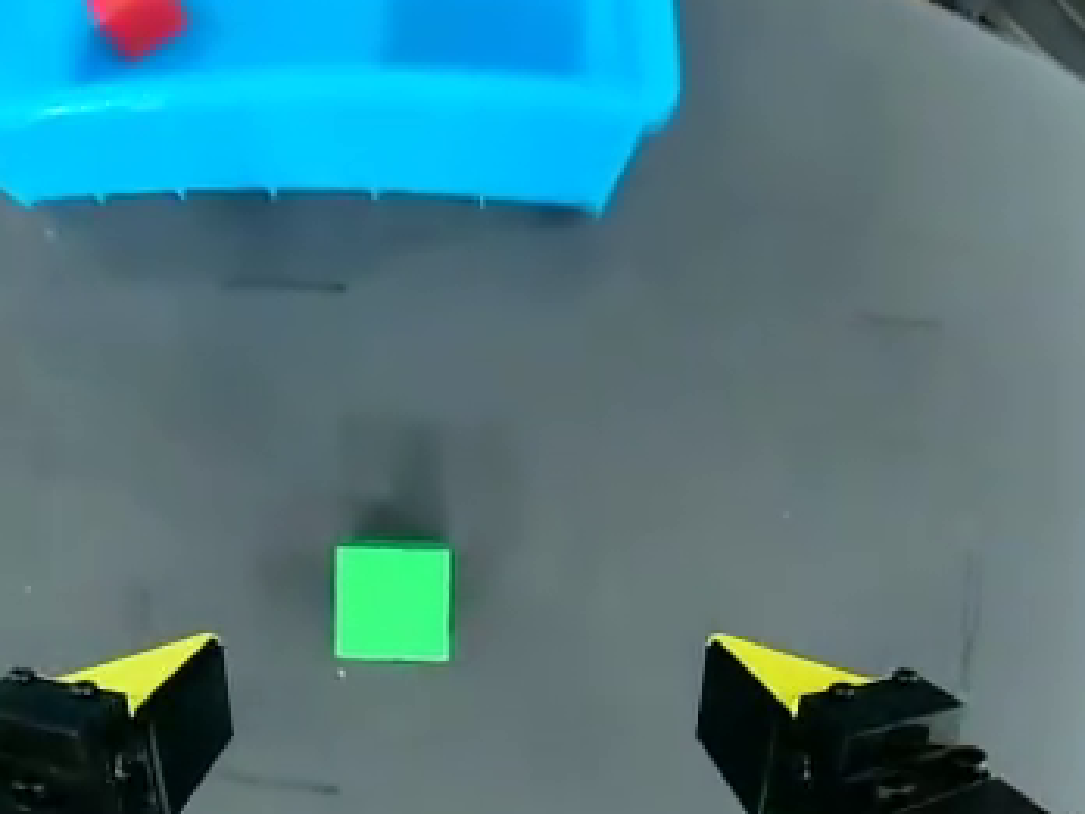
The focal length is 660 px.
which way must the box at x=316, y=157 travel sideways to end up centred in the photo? Right.
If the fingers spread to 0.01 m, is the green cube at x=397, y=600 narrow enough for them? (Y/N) N.
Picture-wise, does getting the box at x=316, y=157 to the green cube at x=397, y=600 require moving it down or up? Down.
